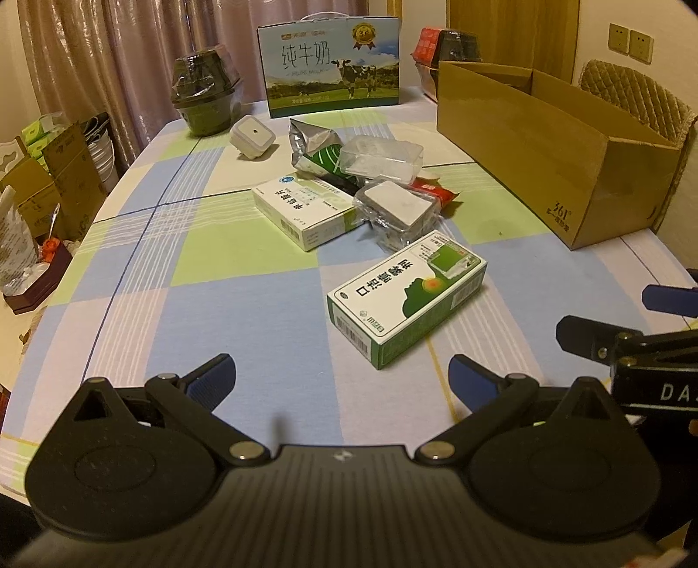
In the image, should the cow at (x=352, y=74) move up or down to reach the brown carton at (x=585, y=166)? down
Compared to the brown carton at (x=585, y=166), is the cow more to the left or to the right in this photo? left
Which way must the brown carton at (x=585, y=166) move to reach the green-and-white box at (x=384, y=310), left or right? left
